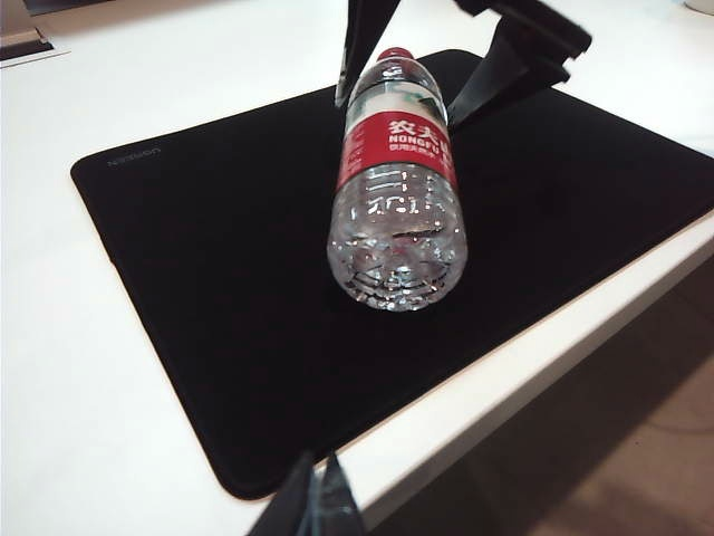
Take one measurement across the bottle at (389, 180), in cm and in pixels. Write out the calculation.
Physical span ≈ 5.7 cm
Edges: (338, 189), (453, 171)
Span in pixels = √((453 − 338)² + (189 − 171)²) = 116 px
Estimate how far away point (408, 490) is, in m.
0.201
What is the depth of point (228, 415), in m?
0.208
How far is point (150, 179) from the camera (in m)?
0.335
